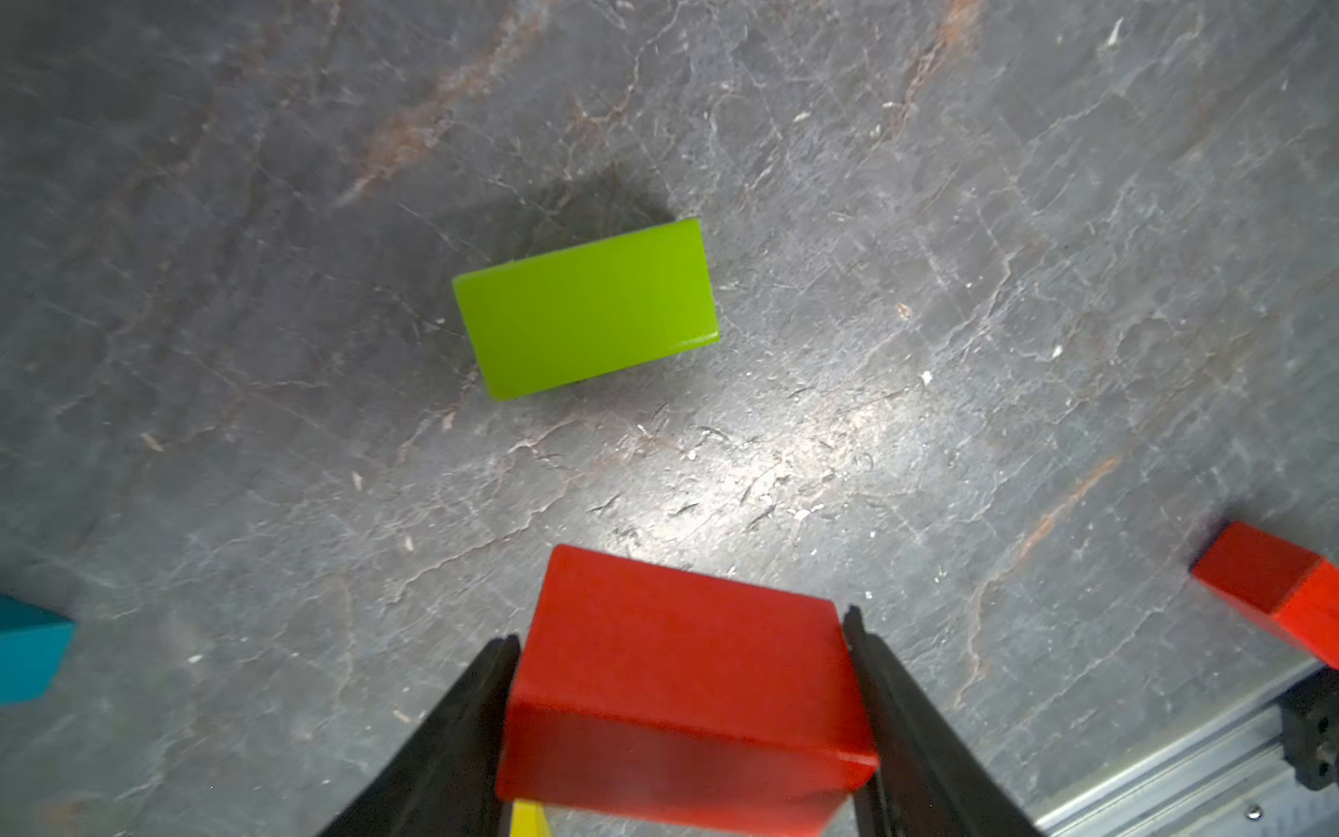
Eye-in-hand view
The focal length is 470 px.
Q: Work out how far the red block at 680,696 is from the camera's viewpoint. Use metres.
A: About 0.072 metres
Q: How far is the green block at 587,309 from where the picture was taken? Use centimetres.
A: About 11.5 centimetres
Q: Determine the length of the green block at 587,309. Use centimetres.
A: About 6.0 centimetres
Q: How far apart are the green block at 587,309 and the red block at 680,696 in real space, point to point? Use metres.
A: About 0.080 metres
